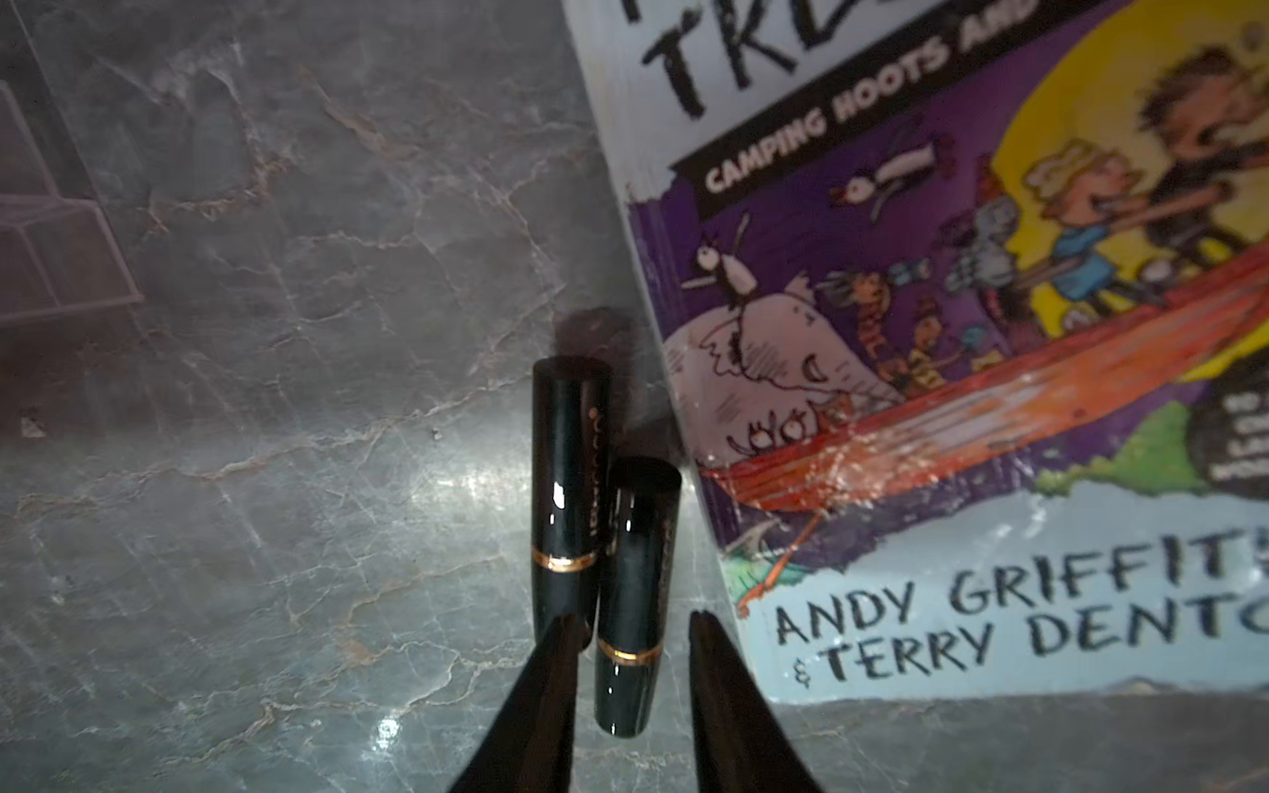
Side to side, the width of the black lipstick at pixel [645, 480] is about 1.9 centimetres.
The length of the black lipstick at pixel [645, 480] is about 8.2 centimetres.
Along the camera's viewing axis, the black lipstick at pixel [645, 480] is 11.6 centimetres out.
